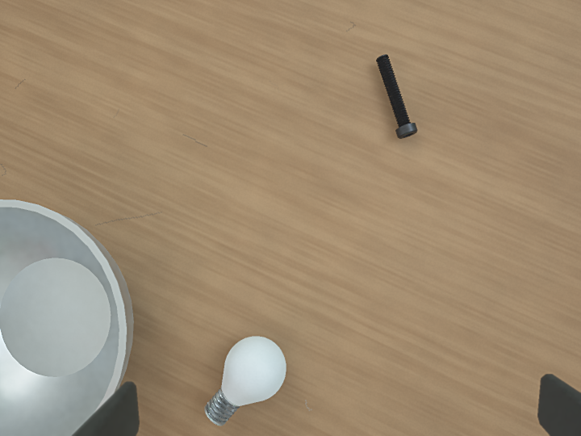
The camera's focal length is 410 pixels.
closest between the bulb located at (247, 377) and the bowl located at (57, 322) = bulb
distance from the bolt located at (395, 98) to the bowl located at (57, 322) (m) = 0.192
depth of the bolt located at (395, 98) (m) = 0.186
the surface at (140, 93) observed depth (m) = 0.204
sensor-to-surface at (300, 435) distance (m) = 0.189
